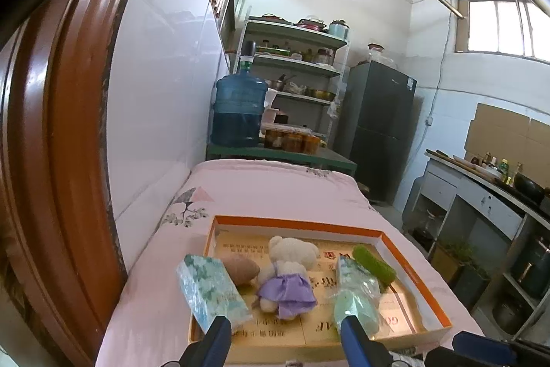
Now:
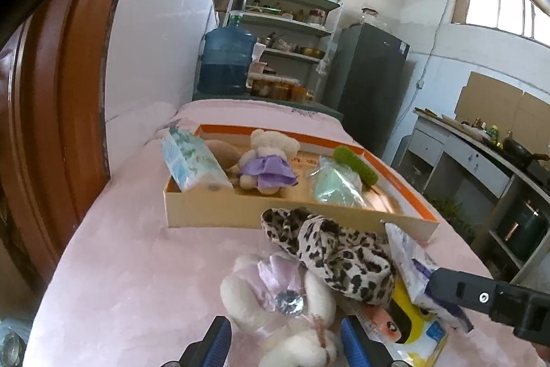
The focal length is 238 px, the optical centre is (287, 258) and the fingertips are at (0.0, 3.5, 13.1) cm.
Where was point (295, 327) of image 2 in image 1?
out of view
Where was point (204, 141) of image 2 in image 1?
[221, 260]
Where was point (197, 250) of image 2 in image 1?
out of view
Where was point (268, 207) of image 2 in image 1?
[291, 364]
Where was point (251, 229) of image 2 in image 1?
[274, 366]
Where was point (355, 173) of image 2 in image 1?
[373, 277]
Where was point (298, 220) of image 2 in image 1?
out of view
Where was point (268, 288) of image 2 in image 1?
out of view
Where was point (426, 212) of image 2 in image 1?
[442, 315]
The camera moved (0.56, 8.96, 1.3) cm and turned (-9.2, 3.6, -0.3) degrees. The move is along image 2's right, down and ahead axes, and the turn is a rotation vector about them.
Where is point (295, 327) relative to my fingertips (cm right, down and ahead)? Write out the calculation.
Match in image 1: out of view, so can't triangulate
Estimated depth ≈ 11.1 cm
Right of the camera = (x − centre x) × depth / focal length = (295 − 287) × 11.1 / 238 = 0.4 cm
Down from the camera = (y − centre y) × depth / focal length = (327 − 258) × 11.1 / 238 = 3.2 cm
From the fingertips = (right, down, depth) − fingertips = (0.4, 3.2, 11.1) − (0.0, 3.5, 13.1) = (0.4, -0.3, -2.0) cm
Is that point where the fingertips would close? yes
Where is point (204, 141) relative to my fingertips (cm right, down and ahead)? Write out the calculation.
Match in image 1: (221, 260)
Lens distortion: too large to triangulate
Estimated depth ≈ 22.0 cm
Right of the camera ≈ -8.8 cm
Down from the camera ≈ -12.5 cm
From the fingertips = (right, down, depth) − fingertips = (-8.8, -12.5, 22.0) − (0.0, 3.5, 13.1) = (-8.8, -16.0, 8.9) cm
Is that point where the fingertips would close? no
